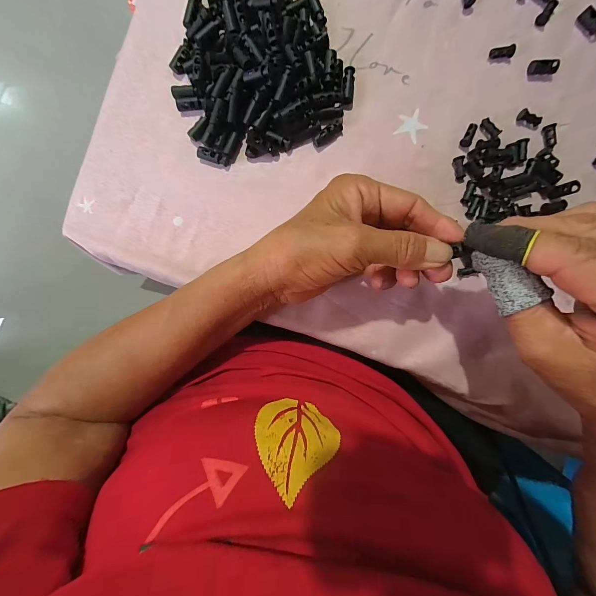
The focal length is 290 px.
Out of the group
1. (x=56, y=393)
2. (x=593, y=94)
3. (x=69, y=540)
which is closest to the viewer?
(x=69, y=540)

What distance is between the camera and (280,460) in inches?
5.97

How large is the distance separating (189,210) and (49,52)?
1.517m

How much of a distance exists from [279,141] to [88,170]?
0.527 feet

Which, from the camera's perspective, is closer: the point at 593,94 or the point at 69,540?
the point at 69,540

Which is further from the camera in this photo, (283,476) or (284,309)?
(284,309)

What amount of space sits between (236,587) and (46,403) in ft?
0.602

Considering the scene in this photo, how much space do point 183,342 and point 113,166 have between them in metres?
0.161

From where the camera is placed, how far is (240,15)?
215 mm

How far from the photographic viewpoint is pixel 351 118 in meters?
0.233

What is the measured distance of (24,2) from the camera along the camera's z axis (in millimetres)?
1087

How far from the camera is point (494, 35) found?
0.739 ft

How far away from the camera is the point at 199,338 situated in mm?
208

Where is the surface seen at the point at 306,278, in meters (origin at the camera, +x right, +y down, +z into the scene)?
(0.005, -0.012, 0.175)

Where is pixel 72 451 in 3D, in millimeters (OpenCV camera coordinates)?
(-149, 101, 192)

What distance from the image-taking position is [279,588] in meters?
0.119

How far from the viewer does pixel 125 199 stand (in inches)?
9.35

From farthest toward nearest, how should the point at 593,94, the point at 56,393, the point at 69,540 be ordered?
the point at 593,94, the point at 56,393, the point at 69,540

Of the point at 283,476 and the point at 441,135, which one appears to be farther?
the point at 441,135

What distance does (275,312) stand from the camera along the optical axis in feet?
0.790

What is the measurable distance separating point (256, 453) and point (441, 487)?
12.4cm

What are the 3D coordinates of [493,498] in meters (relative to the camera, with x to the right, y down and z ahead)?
(0.188, 0.193, 0.287)

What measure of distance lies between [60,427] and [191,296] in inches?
5.01
